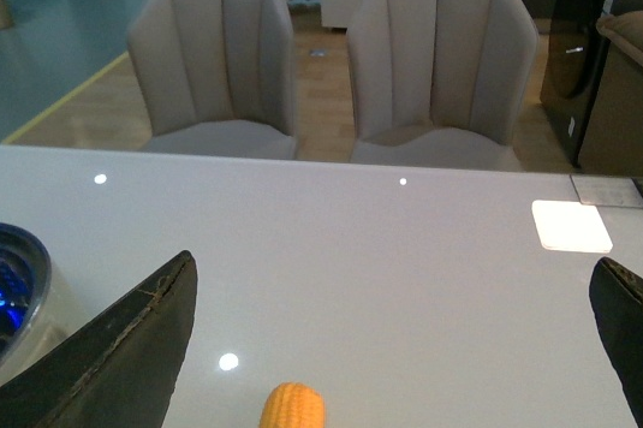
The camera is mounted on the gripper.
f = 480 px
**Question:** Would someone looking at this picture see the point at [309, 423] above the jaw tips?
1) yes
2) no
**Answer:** 2

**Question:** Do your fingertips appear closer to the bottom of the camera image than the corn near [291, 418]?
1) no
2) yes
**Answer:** 1

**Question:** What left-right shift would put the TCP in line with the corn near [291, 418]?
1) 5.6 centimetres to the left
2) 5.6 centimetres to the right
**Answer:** 1

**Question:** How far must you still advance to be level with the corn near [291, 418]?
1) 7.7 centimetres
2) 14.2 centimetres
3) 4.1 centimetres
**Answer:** 2

